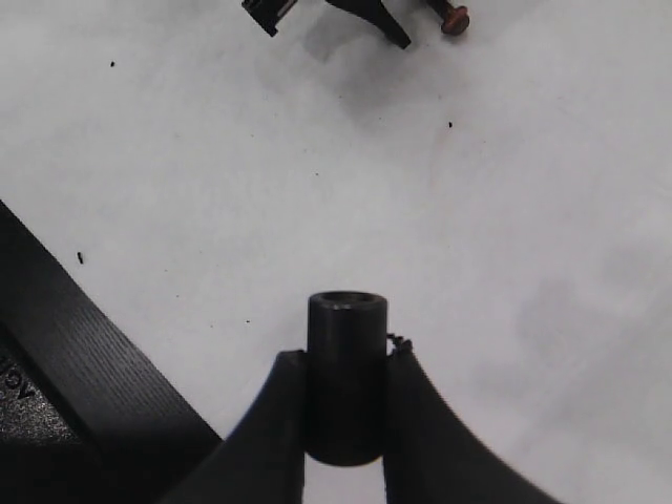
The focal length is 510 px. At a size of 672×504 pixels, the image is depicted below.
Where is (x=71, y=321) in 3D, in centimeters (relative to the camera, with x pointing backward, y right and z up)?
(-34.3, -18.0, -6.1)

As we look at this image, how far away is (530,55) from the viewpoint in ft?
1.154

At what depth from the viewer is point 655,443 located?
0.317m

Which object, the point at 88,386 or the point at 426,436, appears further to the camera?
the point at 88,386

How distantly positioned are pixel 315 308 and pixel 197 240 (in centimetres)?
25.5

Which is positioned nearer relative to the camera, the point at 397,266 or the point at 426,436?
the point at 426,436

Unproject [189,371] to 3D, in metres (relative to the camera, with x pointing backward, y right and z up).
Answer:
(-0.336, -0.100, -0.092)

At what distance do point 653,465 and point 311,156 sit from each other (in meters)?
0.289

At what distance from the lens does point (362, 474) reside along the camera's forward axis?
323 millimetres

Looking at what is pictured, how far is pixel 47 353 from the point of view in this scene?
1.118 ft

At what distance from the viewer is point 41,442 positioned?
0.333 m

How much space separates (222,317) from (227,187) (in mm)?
87

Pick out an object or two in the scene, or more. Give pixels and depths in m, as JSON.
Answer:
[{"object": "black sleeve", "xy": [347, 327], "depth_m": 0.105}]

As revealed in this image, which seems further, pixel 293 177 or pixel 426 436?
pixel 293 177

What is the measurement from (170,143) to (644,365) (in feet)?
1.118

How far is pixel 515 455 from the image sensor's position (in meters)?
0.321

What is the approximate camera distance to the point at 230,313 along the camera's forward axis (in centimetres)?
34.0

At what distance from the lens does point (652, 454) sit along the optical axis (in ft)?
1.039
